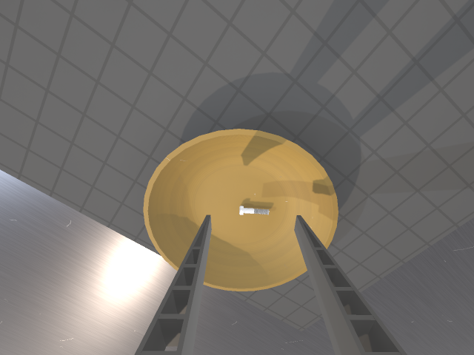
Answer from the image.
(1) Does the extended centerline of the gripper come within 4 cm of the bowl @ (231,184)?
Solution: Yes.
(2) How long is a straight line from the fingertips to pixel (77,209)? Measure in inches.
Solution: Something like 6 in.
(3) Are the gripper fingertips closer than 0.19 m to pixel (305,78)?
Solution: Yes.
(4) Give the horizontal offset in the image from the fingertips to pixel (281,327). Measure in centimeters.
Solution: It's 4 cm right.
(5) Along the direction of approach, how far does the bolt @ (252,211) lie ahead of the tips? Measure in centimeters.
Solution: About 2 cm along the axis.
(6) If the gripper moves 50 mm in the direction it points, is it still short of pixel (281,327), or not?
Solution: No.
